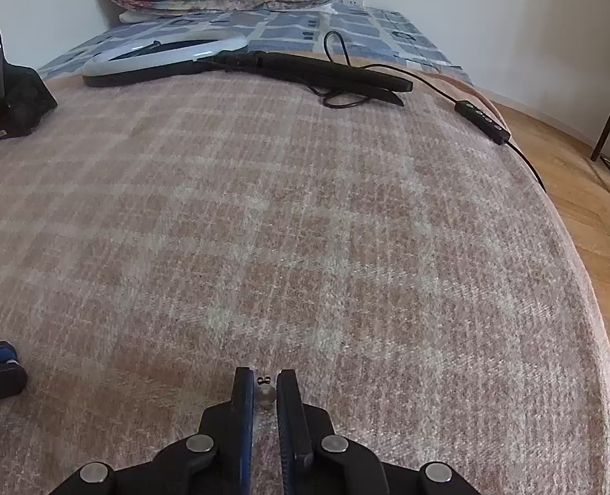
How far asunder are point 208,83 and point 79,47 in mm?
777

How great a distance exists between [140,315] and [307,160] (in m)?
0.151

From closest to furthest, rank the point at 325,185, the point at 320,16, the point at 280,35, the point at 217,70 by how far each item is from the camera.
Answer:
the point at 325,185 → the point at 217,70 → the point at 280,35 → the point at 320,16

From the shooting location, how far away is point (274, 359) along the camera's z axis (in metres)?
0.133

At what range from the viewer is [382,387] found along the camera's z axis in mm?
128

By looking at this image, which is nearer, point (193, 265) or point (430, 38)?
point (193, 265)

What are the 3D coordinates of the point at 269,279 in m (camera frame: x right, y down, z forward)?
(-0.017, 0.015, 0.159)

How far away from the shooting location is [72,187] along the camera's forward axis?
0.672ft

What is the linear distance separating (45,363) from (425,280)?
0.628ft

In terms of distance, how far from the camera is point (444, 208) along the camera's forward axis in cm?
20.6

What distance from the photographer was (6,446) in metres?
0.086

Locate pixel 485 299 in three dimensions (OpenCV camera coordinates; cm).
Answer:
(9.7, 2.4, 16.1)

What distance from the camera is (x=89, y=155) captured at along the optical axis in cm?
23.4

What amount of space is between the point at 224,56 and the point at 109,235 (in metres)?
0.302

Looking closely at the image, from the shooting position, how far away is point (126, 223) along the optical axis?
18.1 cm

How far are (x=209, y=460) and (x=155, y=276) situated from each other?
0.111 m

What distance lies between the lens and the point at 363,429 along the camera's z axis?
116mm

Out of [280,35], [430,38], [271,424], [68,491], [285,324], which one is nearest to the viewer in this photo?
[68,491]

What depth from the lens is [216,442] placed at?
0.071 m

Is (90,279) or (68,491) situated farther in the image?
(90,279)

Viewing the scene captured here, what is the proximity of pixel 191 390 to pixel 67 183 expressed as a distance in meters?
0.193

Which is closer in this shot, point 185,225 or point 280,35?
point 185,225

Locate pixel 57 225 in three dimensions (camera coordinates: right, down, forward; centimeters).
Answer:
(-15.9, -1.9, 17.9)
